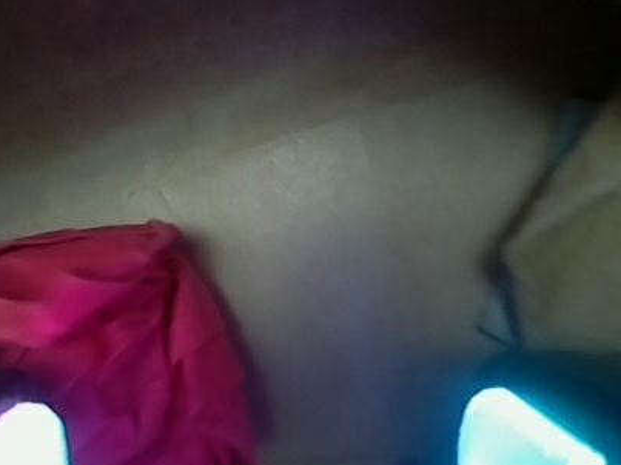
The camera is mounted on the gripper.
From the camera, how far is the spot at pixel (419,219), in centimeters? ~11.1 centimeters
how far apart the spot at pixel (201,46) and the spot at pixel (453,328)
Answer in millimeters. ~81 millimeters
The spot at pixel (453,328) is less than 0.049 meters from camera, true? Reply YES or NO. NO
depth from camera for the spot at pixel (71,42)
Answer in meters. ~0.103 meters
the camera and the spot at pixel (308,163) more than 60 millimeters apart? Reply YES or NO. YES
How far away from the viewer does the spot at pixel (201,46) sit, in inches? ~4.2 inches
